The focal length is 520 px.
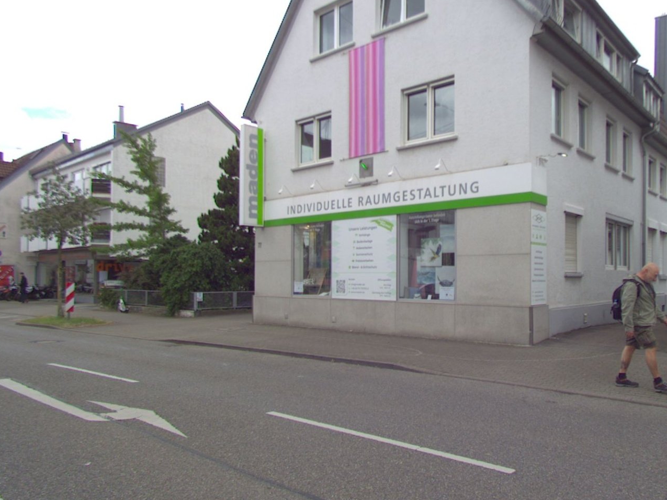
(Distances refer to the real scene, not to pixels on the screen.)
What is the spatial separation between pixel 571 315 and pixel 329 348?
581 centimetres

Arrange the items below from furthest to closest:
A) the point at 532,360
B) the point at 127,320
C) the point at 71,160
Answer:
the point at 71,160 → the point at 127,320 → the point at 532,360

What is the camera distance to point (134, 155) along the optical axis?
89.2 ft

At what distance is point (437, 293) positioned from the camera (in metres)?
12.8

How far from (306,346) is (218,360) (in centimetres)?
213

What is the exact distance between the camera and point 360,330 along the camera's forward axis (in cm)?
1392

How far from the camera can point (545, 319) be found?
10778 millimetres

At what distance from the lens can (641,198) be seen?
665 inches

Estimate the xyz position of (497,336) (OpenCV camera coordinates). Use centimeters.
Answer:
(358, 183, 1100)

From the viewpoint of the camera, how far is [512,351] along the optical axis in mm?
10307

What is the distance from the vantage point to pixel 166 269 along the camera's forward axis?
2171 cm

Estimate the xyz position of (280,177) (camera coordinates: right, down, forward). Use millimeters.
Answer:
(-1607, -2208, 16794)

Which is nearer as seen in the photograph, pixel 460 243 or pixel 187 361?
pixel 187 361

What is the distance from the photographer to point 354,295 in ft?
46.6

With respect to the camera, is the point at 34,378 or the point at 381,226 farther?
the point at 381,226

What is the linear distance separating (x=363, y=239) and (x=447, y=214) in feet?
7.64

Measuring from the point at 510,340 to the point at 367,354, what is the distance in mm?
3144

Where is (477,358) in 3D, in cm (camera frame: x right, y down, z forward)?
(276, 201, 971)

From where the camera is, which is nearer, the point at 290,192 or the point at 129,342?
the point at 129,342

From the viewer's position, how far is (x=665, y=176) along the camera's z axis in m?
19.5

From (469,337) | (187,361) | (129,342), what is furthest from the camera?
(129,342)

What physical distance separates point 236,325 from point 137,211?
13.5 m

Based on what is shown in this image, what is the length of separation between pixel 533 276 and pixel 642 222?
902 centimetres
